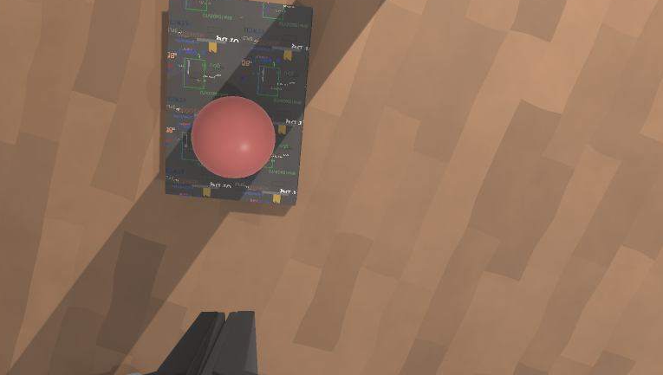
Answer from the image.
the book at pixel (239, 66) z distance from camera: 14.3in
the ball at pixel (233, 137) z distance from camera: 12.3in
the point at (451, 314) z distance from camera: 17.5in
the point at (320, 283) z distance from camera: 17.1in
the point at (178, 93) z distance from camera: 14.5in
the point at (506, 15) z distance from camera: 14.9in
